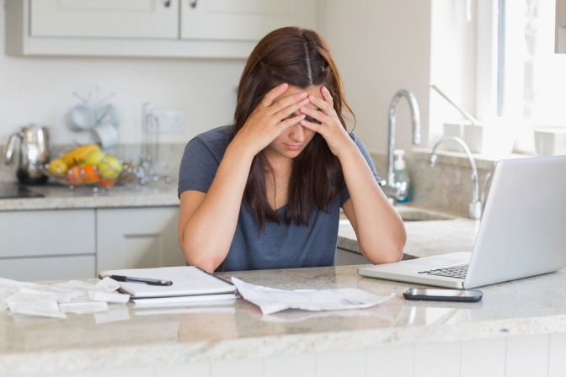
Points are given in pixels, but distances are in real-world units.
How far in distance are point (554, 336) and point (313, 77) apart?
2.36 ft

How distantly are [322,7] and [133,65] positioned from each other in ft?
2.68

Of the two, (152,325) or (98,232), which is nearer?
(152,325)

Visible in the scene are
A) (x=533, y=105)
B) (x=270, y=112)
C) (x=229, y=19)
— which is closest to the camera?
(x=270, y=112)

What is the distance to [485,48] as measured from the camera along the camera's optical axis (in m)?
3.08

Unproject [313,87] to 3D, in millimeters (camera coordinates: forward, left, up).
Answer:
(1890, -65, 211)

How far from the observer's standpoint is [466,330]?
1353 mm

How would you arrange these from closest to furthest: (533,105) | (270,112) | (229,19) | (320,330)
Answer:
1. (320,330)
2. (270,112)
3. (533,105)
4. (229,19)

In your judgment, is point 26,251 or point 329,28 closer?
point 26,251

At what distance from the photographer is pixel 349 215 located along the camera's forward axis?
2.10 metres

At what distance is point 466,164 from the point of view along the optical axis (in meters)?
2.89

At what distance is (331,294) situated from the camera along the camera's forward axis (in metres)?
1.52

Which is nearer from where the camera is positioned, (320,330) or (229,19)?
(320,330)

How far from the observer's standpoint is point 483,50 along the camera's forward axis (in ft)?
10.1

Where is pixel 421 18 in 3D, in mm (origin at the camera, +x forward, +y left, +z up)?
(3111, -479, 590)

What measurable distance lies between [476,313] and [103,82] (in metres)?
2.55

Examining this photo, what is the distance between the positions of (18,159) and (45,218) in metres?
0.54

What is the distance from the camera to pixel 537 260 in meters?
1.74

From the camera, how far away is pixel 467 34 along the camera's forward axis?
3.11 metres

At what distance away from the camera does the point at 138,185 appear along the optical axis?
136 inches

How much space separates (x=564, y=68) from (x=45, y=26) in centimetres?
181

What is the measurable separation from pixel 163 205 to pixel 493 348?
1.84m

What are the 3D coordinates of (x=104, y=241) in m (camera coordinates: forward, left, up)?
(3.11, 0.62, -0.18)
